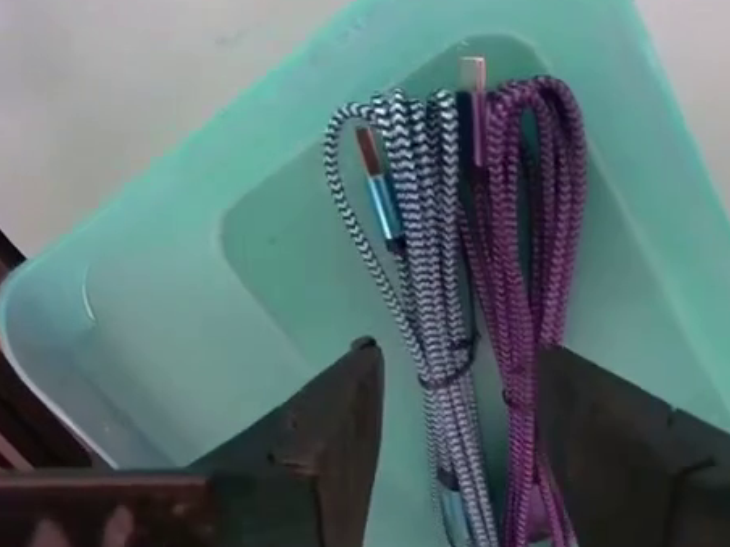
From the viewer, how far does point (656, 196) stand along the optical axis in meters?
0.134

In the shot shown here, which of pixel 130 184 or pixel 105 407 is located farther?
pixel 105 407

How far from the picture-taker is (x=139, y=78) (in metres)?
0.151

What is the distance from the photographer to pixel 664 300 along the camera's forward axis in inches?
5.74

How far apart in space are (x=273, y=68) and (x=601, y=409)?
0.385 ft

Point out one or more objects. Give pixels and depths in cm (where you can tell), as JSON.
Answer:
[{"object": "black-and-white braided cable", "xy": [409, 252]}, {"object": "purple braided cable", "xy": [557, 218]}, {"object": "teal bin", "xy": [151, 299], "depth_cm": 18.2}]

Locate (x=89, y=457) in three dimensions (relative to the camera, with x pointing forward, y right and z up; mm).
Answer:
(215, -108, -72)

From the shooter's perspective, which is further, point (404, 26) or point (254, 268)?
point (254, 268)

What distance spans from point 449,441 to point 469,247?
0.059 metres

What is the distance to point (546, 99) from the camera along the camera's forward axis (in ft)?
0.382

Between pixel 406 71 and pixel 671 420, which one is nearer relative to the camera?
pixel 671 420

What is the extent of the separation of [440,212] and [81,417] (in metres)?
0.155

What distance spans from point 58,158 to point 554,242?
5.85 inches

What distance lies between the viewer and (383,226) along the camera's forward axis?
0.418 ft

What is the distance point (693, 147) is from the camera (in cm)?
12.8

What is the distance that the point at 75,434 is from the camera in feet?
0.699

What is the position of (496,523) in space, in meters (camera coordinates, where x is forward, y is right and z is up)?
(0.167, 0.043, -0.082)

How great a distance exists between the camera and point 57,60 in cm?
15.4
